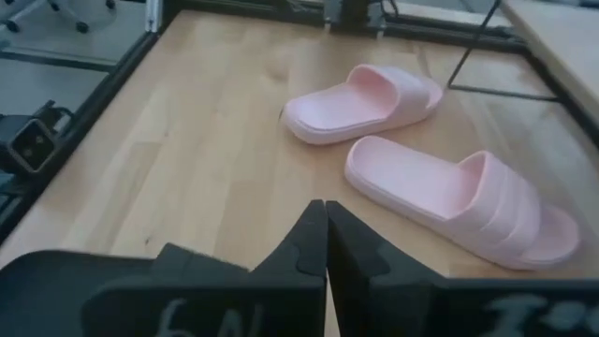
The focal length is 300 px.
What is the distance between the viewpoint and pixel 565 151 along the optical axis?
1.490 ft

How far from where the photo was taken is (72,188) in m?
0.33

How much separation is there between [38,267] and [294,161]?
26.1cm

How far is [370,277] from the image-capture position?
0.205 feet

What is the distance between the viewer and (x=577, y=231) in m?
0.32

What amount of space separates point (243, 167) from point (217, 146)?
48 mm

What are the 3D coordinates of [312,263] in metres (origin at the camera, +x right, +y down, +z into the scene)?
(0.003, 0.019, 0.062)

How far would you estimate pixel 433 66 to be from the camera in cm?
57.3

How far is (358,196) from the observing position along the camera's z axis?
35.9 centimetres

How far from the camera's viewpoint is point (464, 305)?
3.6 cm

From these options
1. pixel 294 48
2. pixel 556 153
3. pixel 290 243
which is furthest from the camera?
pixel 294 48

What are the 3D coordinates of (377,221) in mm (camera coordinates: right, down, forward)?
(87, 59, 339)

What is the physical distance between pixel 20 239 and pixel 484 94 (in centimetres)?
66.9

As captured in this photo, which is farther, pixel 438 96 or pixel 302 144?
pixel 438 96

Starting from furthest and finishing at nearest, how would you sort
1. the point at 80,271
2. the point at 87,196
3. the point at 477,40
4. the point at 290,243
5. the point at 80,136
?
the point at 477,40 → the point at 80,136 → the point at 87,196 → the point at 80,271 → the point at 290,243

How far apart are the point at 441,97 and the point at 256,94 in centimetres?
28.0

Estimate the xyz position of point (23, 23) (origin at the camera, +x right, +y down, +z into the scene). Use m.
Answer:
(-1.786, -0.937, 1.965)

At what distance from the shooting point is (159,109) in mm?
418

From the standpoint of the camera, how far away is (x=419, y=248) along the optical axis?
12.70 inches

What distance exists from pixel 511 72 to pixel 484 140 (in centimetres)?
25.4

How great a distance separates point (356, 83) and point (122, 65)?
0.36 metres

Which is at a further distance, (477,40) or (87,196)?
(477,40)

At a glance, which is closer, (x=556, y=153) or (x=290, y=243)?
(x=290, y=243)
